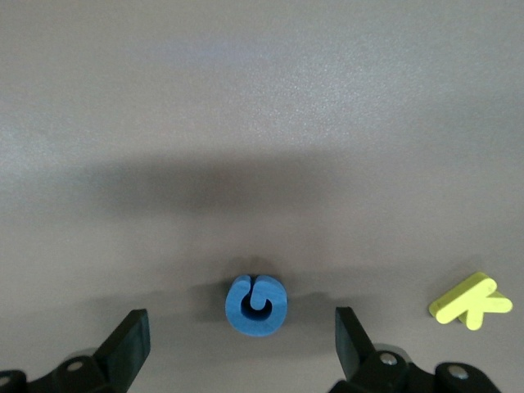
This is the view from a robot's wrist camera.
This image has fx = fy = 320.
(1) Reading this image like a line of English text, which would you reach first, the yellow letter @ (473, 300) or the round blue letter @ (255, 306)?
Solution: The round blue letter.
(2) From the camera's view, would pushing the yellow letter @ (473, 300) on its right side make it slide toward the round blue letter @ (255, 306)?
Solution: Yes.
